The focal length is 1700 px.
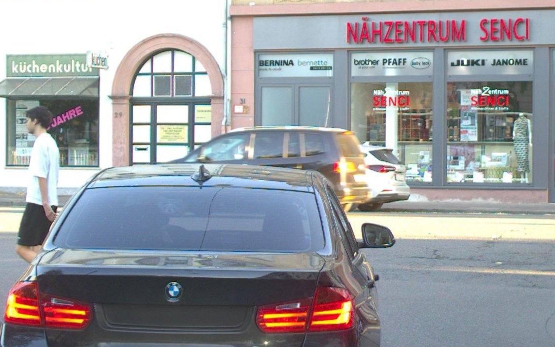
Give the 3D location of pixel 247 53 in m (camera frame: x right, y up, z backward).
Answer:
(-0.73, 2.88, -41.13)

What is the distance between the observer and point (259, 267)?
7.30m

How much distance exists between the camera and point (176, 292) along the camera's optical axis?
7.05m

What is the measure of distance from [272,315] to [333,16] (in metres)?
33.5

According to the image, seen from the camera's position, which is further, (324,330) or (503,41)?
(503,41)

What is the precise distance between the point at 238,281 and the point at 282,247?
45 centimetres

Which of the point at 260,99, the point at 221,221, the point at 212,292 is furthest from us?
the point at 260,99

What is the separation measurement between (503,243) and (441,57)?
16465mm

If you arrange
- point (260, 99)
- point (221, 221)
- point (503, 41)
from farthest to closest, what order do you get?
1. point (260, 99)
2. point (503, 41)
3. point (221, 221)

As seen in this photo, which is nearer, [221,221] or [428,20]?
[221,221]

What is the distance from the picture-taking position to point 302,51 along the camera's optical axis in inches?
1600

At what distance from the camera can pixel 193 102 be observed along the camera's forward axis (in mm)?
42068

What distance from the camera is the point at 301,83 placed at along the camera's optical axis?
4065 cm

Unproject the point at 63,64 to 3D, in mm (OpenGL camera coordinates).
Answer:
(-5425, 2742, -43253)

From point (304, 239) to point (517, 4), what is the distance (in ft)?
103

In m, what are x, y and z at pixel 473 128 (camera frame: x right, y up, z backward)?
(4.89, 1.13, -42.25)

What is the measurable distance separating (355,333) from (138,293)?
95 centimetres

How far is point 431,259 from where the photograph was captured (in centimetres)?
2090

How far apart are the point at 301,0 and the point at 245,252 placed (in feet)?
110

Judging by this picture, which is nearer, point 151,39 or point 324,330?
point 324,330

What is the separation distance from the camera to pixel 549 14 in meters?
38.1

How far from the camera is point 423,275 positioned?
19.0 m

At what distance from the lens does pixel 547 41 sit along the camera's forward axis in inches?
1502
